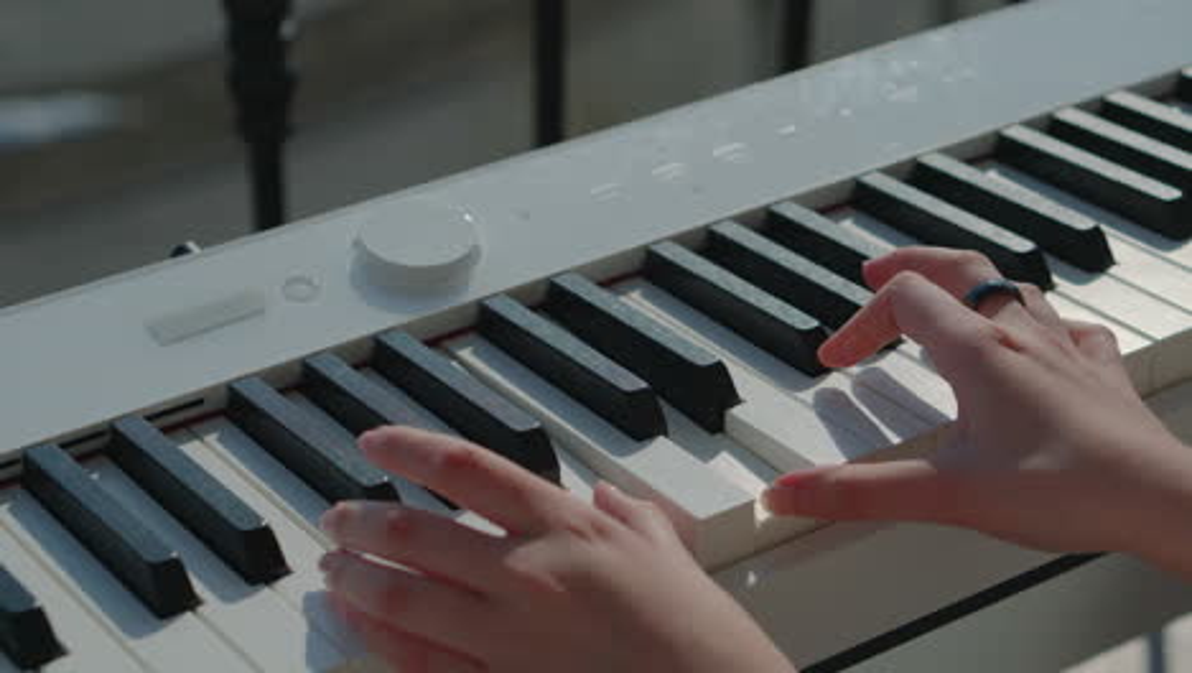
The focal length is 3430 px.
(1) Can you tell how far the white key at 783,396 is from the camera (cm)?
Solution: Its depth is about 112.5 cm.
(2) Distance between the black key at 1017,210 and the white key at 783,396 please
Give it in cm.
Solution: Straight line: 15.6 cm.
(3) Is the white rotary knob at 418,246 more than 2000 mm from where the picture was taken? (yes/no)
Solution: no
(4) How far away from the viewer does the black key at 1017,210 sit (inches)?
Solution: Estimated at 48.6 in.
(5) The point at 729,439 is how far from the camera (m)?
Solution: I'd say 1.110 m.
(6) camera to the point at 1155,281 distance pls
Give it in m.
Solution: 1.202 m.
